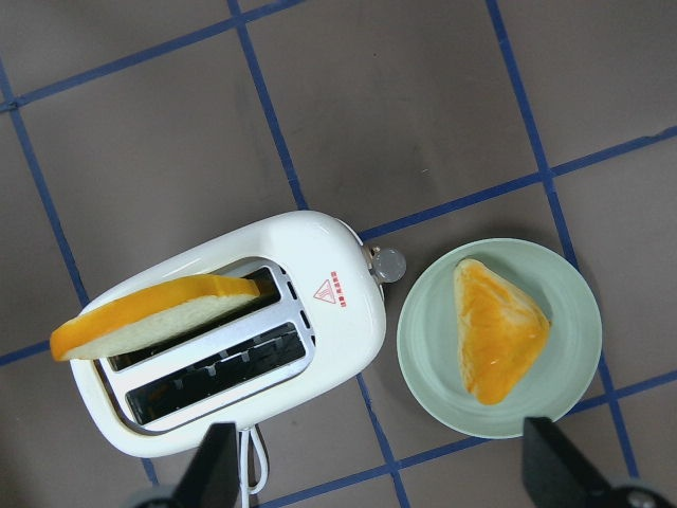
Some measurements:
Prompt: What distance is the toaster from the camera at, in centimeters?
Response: 38.4

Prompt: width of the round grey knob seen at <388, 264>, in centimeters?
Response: 2.3

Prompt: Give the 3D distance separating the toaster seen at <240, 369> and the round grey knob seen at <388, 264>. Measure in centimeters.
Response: 14.4

